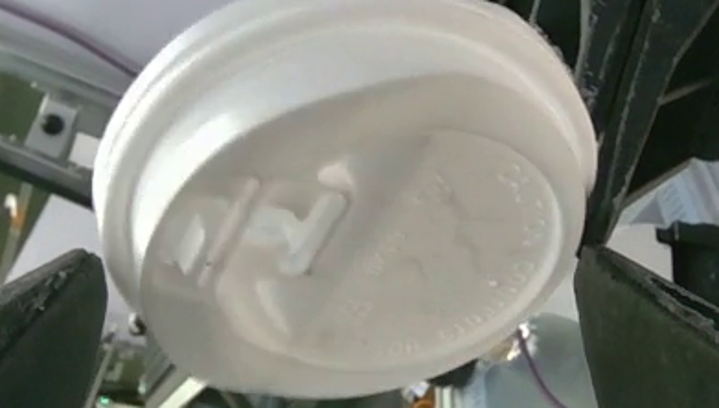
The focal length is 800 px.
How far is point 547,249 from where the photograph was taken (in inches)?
5.30

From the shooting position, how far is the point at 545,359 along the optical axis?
882 mm

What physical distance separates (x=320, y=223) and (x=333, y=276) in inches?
0.47

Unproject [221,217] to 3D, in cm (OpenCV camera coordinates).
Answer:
(-2.1, 0.2, 12.2)

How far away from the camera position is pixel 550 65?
0.409 ft

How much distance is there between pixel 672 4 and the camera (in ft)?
0.539

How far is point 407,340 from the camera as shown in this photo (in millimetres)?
144

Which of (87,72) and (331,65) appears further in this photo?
(87,72)

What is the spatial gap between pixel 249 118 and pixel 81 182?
2.273 feet

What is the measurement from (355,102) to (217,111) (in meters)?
0.020

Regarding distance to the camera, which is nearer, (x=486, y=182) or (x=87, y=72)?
(x=486, y=182)

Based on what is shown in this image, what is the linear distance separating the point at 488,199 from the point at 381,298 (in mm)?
26

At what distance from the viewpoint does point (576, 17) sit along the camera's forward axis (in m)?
0.204

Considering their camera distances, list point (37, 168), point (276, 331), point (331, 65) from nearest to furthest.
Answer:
1. point (331, 65)
2. point (276, 331)
3. point (37, 168)

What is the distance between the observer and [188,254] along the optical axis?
4.89 inches

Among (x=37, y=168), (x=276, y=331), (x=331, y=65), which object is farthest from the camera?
(x=37, y=168)

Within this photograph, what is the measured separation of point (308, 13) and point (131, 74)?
0.730 meters

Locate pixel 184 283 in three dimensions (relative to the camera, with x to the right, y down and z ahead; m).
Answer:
(-0.028, 0.013, 0.128)

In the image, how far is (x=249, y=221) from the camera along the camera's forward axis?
0.124 metres

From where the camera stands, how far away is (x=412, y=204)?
127 mm

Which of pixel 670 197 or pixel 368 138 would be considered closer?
pixel 368 138

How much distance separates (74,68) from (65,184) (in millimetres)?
128

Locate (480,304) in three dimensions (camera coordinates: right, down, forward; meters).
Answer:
(0.021, 0.017, 0.141)
